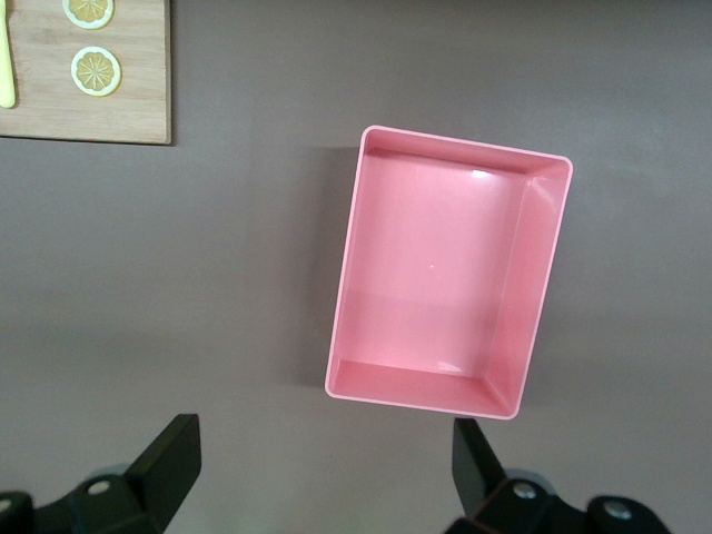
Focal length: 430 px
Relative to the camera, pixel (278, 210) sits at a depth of 58.3 centimetres.
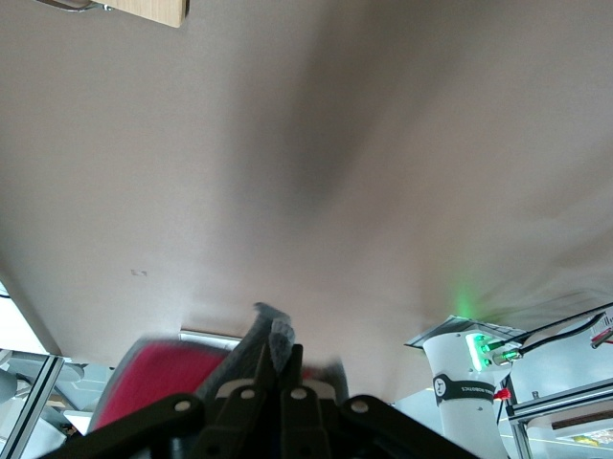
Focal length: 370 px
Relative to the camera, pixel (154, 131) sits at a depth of 44.2 centimetres.
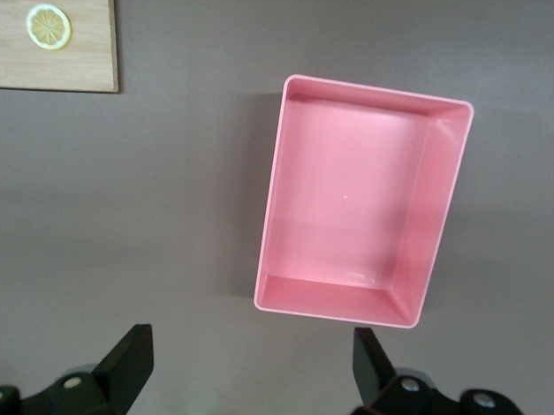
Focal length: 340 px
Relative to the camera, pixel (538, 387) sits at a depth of 63.1 centimetres.
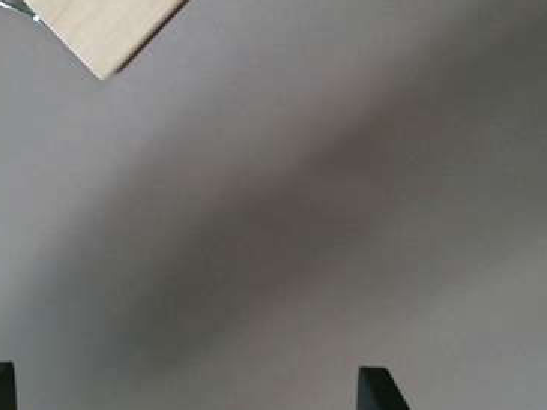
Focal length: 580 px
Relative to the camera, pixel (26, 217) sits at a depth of 48.1 centimetres.
